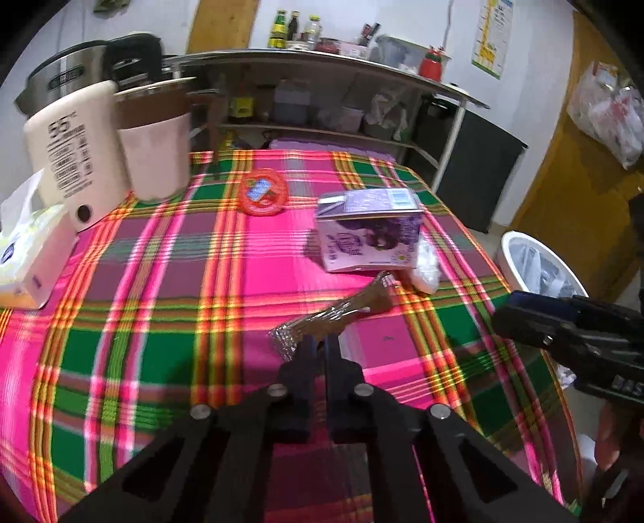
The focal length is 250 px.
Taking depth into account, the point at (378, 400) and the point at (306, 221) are 18 cm apart.
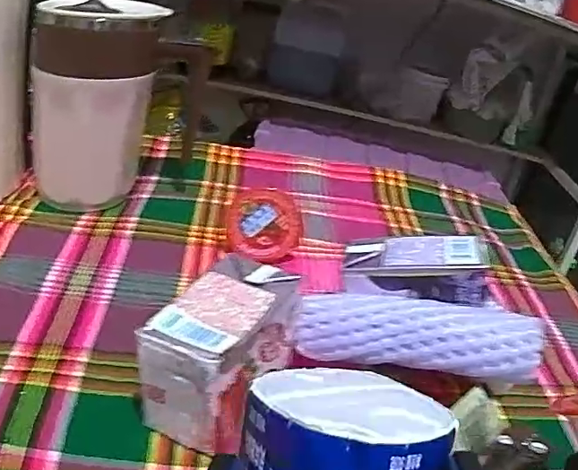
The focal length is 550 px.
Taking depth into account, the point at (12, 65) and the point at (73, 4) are 5 cm apart.
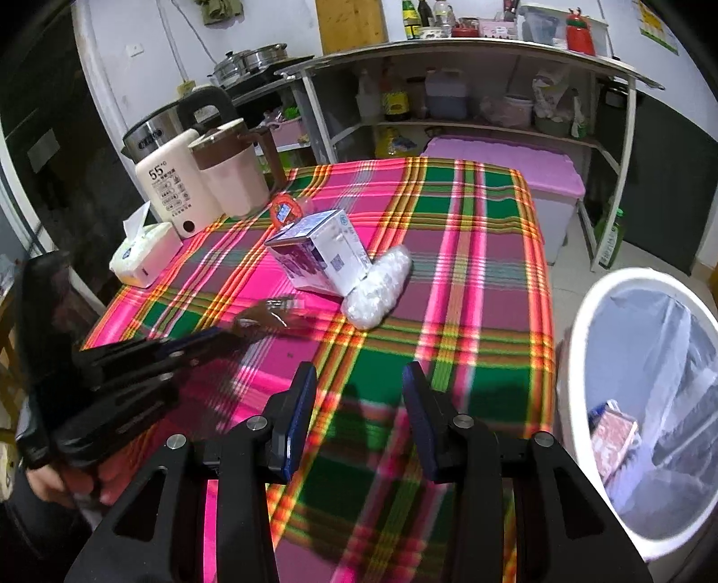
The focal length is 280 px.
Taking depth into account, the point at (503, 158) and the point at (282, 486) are 95 cm apart.
